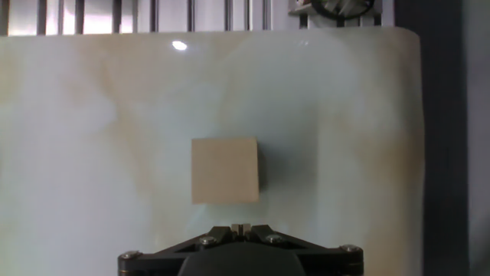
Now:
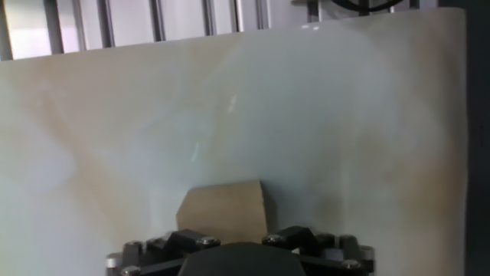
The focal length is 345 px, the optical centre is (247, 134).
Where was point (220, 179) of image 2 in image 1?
[223, 138]
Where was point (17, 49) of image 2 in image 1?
[87, 27]
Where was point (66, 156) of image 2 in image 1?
[108, 107]
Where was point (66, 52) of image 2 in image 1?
[122, 32]
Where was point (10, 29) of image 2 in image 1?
[85, 13]
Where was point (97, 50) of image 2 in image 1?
[145, 33]
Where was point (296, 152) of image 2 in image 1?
[284, 124]
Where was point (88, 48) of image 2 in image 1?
[138, 31]
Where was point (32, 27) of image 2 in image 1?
[101, 13]
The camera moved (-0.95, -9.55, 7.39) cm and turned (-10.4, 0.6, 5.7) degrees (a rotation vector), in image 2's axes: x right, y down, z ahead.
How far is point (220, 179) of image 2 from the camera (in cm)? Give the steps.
Same point in image 1: (223, 138)
Lens distortion: small
With the camera's turn undone = (223, 138) rotated by (10.4, -0.6, -5.7) degrees = (216, 77)
Disparity in y = 77 - 179 = -102 px
Pixels from centre = 77 - 134 = -57 px
Depth = (focal length * move down - pixels from centre * move ahead) / disparity = (345 * (-9.55) - (-57) * 7.39) / (-102) = (-3294.75 - (-421.23)) / (-102) = -2873.52 / (-102) = 28.2 cm
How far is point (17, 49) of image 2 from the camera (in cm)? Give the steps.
Same point in image 1: (87, 27)
Lens distortion: small
With the camera's turn undone = (87, 27) rotated by (10.4, -0.6, -5.7) degrees = (57, -29)
Disparity in y = -29 - 49 = -78 px
Pixels from centre = -29 - 134 = -163 px
Depth = (focal length * move down - pixels from centre * move ahead) / disparity = (345 * (-9.55) - (-163) * 7.39) / (-78) = (-3294.75 - (-1204.57)) / (-78) = -2090.18 / (-78) = 26.8 cm
